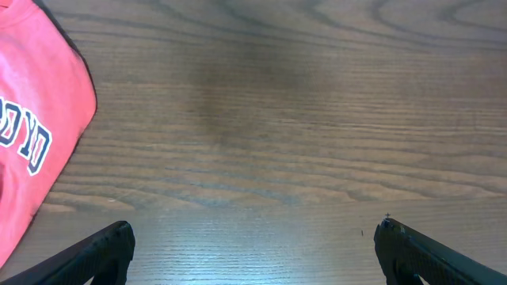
Q: What's the lateral misalignment of the red T-shirt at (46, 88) relative to the jaws, in metres?
A: Around 0.219 meters left.
Q: how much up/down does the arm need to go, in the gripper's own frame, to face the red T-shirt straight on
(in metres)
A: That's 0.007 meters up, gripper frame.
Q: From the fingertips, how far forward (along the gripper axis) is the red T-shirt, in metres?
A: 0.193 meters more.
